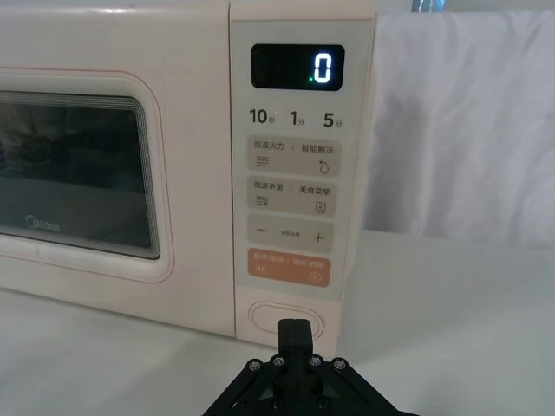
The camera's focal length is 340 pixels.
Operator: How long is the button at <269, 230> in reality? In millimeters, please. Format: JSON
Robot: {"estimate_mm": 57}
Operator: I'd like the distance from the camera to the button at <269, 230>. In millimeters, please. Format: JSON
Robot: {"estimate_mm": 230}
